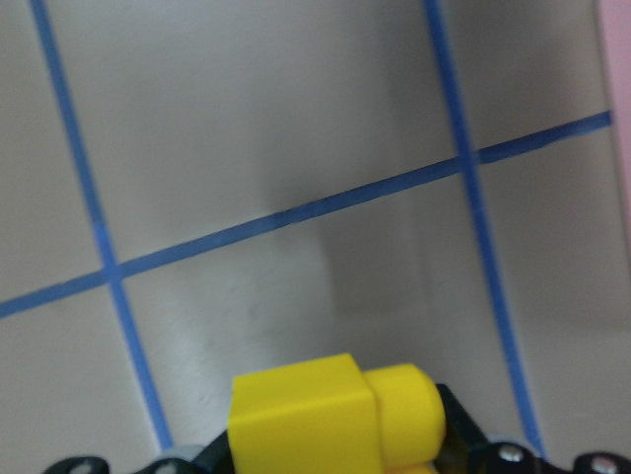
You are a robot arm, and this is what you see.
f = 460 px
<question>Taking pixel [413, 397] as the closer one, how much farther is pixel [480, 221], in metres? A rough figure will do.</question>
<answer>approximately 0.16 m</answer>
<question>Pixel [130, 209] and pixel [480, 221]: distance, in metres? A rough figure will do.</question>
<answer>approximately 0.23 m</answer>
<question>Guess how far pixel [172, 93] is from the lens. (Unit: metres) A rough figure will do.</question>
<answer>approximately 0.29 m</answer>
